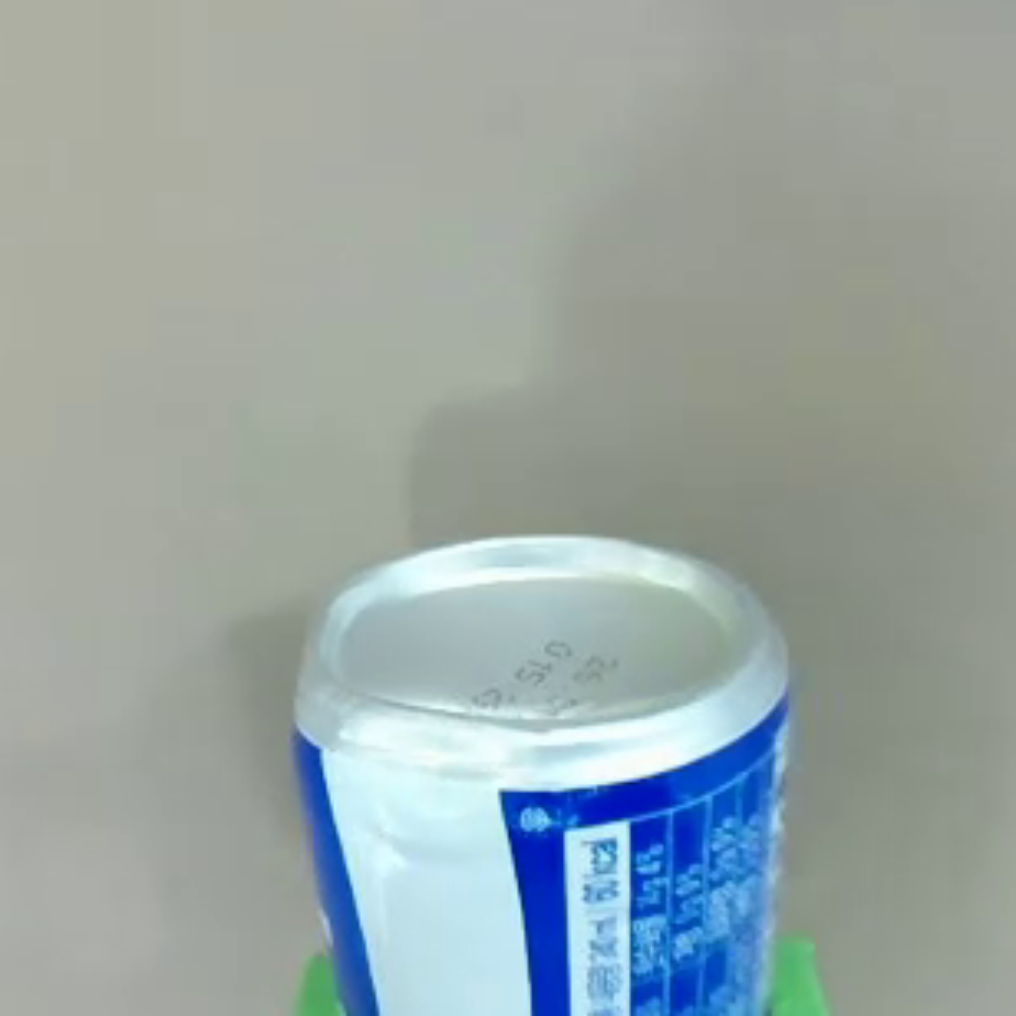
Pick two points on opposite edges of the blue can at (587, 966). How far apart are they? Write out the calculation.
Physical size ≈ 4.1 cm
Edge pixels: (334, 966), (770, 966)
Size in pixels = 770 - 334 = 436 px
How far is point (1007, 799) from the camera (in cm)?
14.8
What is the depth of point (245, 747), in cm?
15.3
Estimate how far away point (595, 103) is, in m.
0.113
